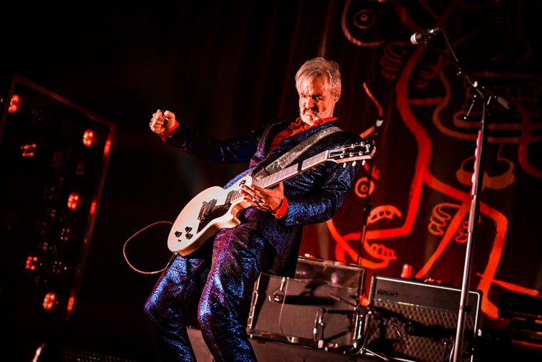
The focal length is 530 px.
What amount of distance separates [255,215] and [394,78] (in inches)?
120

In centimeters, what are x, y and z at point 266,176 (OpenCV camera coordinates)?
(-2, -2, 249)

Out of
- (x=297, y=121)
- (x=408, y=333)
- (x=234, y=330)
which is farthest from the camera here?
(x=408, y=333)

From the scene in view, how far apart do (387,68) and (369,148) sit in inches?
113

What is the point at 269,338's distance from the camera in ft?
12.2

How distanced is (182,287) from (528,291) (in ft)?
10.2

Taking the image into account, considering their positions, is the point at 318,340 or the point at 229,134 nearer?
the point at 318,340

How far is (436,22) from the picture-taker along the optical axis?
4.96 metres

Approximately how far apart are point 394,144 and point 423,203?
1.94 ft

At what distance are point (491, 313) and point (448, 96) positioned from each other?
6.25ft

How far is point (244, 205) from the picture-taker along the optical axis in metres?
2.37

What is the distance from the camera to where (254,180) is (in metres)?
2.51

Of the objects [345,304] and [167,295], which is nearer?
[167,295]

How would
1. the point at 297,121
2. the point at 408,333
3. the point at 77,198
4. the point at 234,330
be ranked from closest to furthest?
the point at 234,330
the point at 297,121
the point at 408,333
the point at 77,198

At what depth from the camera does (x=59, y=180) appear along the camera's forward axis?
439 cm

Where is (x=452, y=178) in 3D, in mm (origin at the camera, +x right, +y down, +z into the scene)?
(1590, -25, 4672)

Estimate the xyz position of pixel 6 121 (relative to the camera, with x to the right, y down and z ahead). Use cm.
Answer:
(-191, -43, 384)

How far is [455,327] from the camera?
342cm

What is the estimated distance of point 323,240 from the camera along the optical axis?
189 inches

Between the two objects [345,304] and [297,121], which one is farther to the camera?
[345,304]

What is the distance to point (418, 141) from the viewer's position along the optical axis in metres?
4.79

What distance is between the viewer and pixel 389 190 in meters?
4.76

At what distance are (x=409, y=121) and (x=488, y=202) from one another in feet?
3.24
